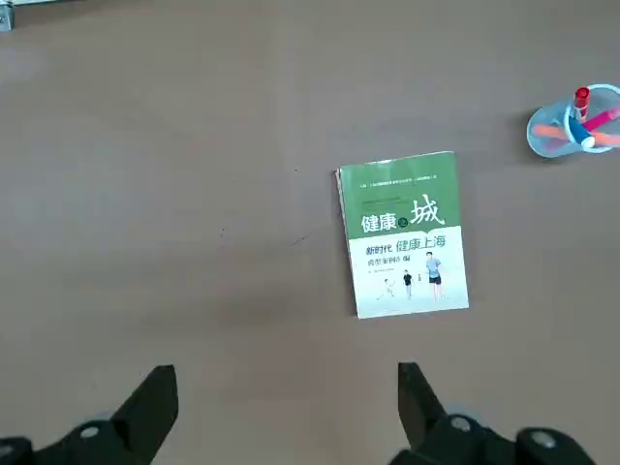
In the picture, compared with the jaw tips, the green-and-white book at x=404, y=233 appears higher.
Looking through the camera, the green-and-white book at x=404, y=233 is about 575 millimeters away.
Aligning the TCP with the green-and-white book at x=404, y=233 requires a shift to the right.
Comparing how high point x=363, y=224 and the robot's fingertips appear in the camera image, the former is higher.
